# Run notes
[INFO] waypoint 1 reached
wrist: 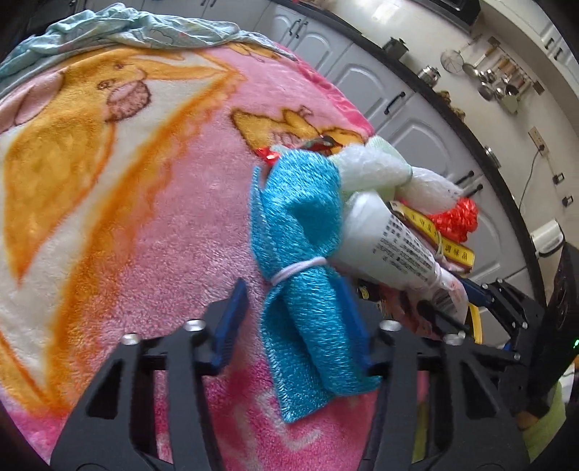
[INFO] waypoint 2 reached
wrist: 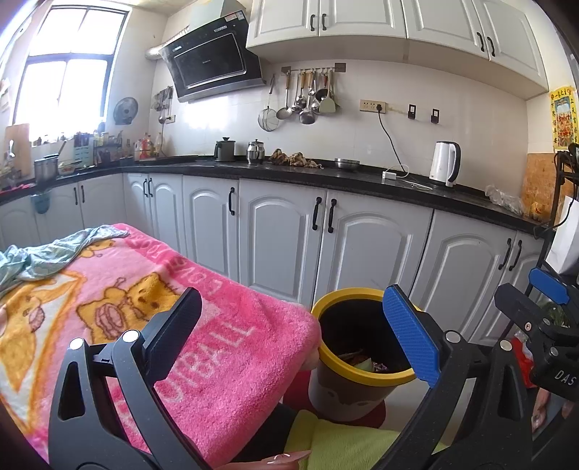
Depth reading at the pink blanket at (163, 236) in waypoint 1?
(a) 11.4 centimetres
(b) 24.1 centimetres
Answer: (a)
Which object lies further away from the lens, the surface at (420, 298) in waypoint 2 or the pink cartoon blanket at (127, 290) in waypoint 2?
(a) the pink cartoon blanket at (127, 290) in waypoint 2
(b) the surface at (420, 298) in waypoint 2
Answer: (b)
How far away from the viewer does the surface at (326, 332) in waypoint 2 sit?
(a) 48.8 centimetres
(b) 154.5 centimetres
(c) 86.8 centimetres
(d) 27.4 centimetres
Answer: (a)
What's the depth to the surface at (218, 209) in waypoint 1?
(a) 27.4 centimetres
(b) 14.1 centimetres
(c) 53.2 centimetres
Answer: (b)
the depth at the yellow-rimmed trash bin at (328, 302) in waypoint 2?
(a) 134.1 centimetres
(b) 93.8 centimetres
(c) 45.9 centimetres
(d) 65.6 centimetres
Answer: (c)
